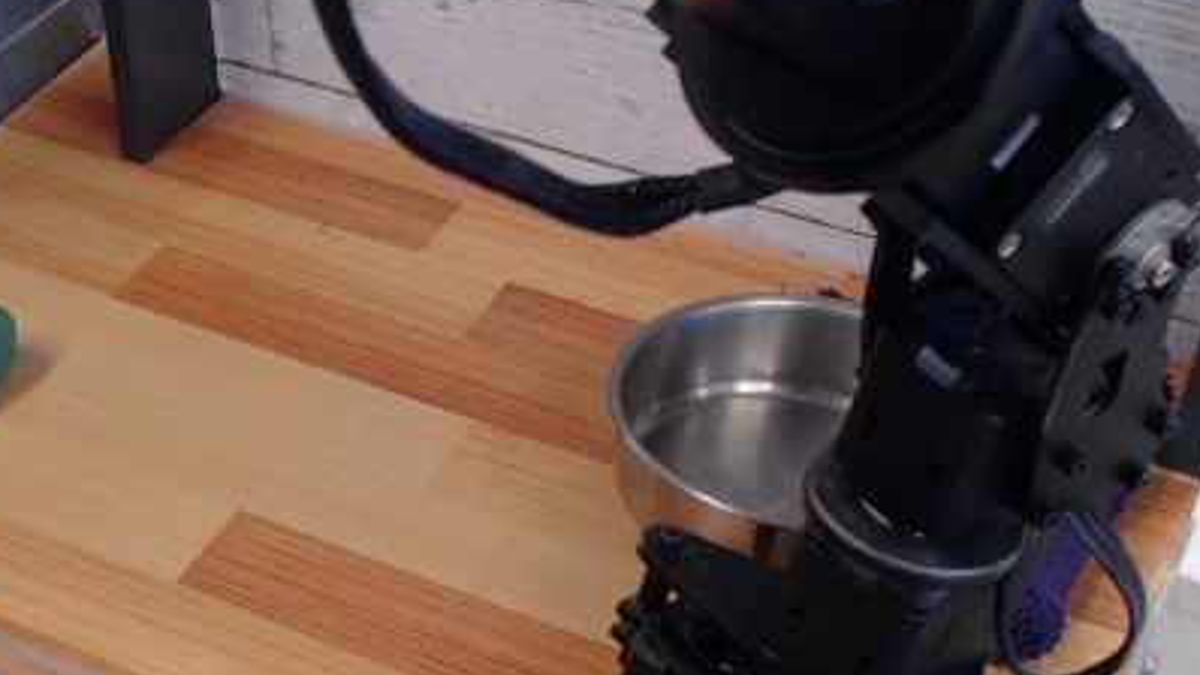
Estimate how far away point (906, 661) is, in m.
0.333
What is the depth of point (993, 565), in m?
0.320
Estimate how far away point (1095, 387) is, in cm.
28.9
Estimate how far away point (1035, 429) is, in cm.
30.5
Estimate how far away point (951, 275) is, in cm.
32.5
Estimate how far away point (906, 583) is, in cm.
31.7
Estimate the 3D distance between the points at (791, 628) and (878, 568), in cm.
3.5
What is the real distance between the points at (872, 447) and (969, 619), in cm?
4.7
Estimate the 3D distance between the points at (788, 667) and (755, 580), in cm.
2.8
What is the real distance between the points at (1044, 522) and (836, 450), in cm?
3.8
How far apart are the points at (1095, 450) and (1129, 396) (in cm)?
1.1
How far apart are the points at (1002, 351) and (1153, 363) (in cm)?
2.4
